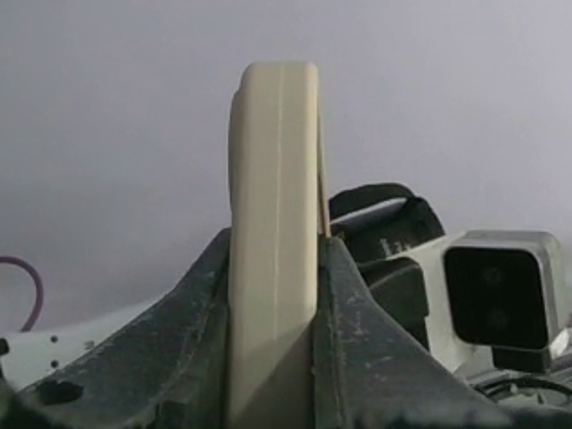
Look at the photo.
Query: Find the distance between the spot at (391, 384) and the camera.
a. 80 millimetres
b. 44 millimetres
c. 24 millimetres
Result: a
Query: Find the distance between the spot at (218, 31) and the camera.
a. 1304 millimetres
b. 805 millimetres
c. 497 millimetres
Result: b
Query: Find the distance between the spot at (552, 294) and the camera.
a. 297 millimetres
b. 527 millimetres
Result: a
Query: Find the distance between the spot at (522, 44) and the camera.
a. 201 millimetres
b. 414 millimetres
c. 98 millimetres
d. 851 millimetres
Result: d
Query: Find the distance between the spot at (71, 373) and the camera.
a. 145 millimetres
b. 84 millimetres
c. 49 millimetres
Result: b
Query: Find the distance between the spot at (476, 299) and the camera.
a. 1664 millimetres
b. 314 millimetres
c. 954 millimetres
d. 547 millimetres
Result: b
